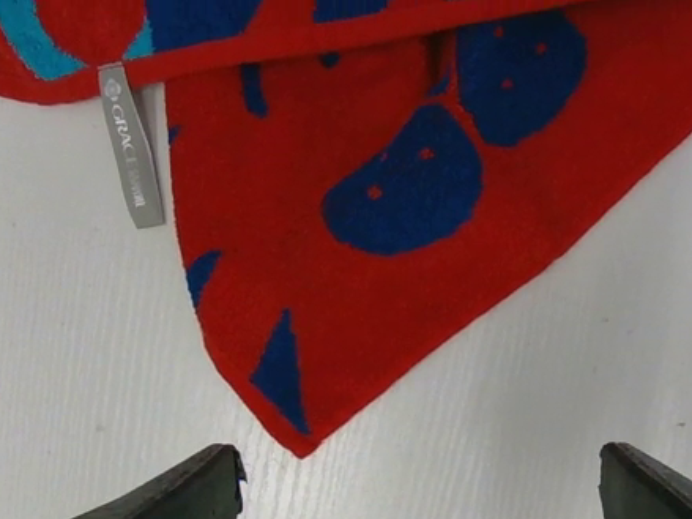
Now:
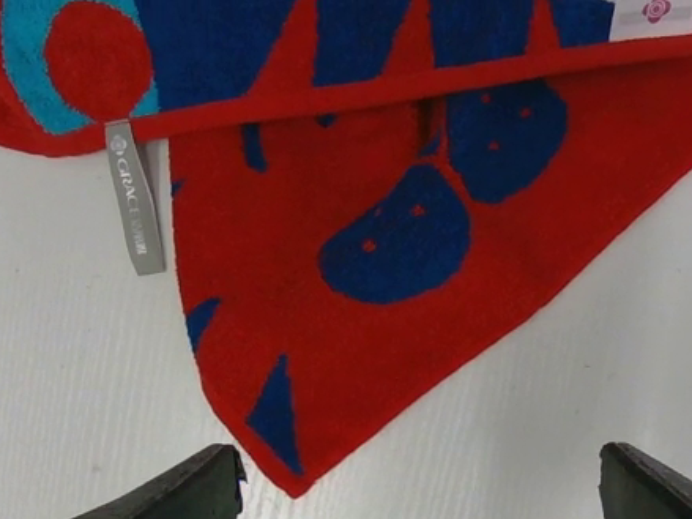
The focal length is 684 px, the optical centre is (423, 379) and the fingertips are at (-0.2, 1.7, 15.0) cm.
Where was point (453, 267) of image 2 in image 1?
[463, 215]
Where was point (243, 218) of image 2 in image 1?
[243, 166]
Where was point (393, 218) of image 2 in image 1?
[400, 163]
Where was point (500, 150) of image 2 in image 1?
[514, 89]
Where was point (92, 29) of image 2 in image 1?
out of view
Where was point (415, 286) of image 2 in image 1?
[423, 235]
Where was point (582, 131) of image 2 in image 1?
[601, 67]
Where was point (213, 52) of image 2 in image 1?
out of view
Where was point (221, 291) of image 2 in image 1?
[222, 242]
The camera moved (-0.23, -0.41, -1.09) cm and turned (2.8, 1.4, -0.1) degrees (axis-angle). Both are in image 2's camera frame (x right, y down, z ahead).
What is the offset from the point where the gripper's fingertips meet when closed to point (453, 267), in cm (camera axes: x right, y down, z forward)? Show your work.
Same point in image 1: (463, 215)
Lens distortion: small
With the camera's turn undone = (463, 215) rotated by (-2.8, -1.4, 0.1) degrees = (446, 250)
Shift in y = 250 - 267 = -17 px
Pixels from centre = 250 - 379 = -129 px
Depth = (focal length * move down - pixels from centre * move ahead) / shift = (684 * (-0.41) - (-129) * (-1.09)) / (-17) = (-280.44 - 140.61) / (-17) = -421.05 / (-17) = 24.8 cm
Right of the camera = (x - centre x) * depth / focal length = (453 - 423) * 24.8 / 684 = 1.1 cm
Down from the camera = (y - centre y) * depth / focal length = (267 - 379) * 24.8 / 684 = -4.1 cm
From the fingertips = (right, down, depth) - fingertips = (1.1, -4.1, 24.8) - (-0.2, 1.7, 15.0) = (1.3, -5.8, 9.8) cm
Between the fingers? no
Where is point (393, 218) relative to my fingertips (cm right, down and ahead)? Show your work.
Same point in image 1: (400, 163)
Lens distortion: small
With the camera's turn undone = (400, 163) rotated by (-2.8, -1.4, 0.1) degrees = (384, 199)
Shift in y = 199 - 218 = -19 px
Pixels from centre = 199 - 379 = -180 px
Depth = (focal length * move down - pixels from centre * move ahead) / shift = (684 * (-0.41) - (-180) * (-1.09)) / (-19) = (-280.44 - 196.2) / (-19) = -476.64 / (-19) = 25.1 cm
Right of the camera = (x - centre x) * depth / focal length = (393 - 423) * 25.1 / 684 = -1.1 cm
Down from the camera = (y - centre y) * depth / focal length = (218 - 379) * 25.1 / 684 = -5.9 cm
From the fingertips = (right, down, depth) - fingertips = (-1.1, -5.9, 25.1) - (-0.2, 1.7, 15.0) = (-0.9, -7.6, 10.1) cm
Between the fingers? no
